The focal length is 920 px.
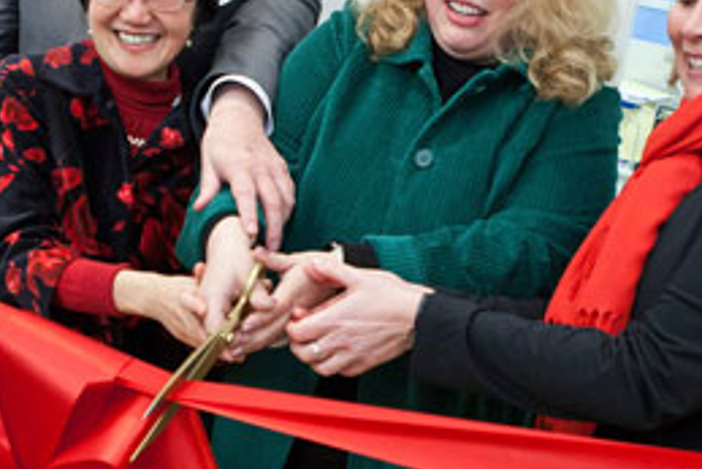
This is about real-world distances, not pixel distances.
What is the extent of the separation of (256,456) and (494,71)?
0.69 metres

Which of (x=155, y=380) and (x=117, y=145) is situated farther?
(x=117, y=145)

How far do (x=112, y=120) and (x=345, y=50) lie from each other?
381 mm

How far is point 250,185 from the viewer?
133 cm

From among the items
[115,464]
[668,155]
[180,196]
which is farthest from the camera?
[180,196]

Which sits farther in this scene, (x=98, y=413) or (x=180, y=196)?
(x=180, y=196)

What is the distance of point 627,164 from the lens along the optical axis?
2.17 meters

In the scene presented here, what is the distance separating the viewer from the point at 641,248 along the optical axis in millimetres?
1216

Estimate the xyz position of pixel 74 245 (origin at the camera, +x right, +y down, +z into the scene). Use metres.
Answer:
(-0.42, 0.02, 1.46)

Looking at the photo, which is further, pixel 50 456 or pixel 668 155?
pixel 668 155

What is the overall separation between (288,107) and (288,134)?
1.7 inches

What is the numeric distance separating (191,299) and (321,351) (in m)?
0.19

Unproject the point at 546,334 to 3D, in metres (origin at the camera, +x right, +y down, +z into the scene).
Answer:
(0.26, 0.13, 1.18)

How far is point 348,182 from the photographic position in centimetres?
141

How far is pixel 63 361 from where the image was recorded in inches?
42.9

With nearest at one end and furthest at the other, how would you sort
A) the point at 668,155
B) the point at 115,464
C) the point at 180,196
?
1. the point at 115,464
2. the point at 668,155
3. the point at 180,196

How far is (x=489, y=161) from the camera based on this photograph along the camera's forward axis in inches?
54.4

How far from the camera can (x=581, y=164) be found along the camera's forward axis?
4.58 ft

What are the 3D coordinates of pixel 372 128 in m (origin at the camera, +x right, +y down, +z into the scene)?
(0.04, -0.16, 1.42)

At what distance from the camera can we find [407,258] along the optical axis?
1291 millimetres

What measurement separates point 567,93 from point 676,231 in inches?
11.3

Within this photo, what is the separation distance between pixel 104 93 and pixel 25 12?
499 mm

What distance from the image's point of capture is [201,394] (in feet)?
3.74
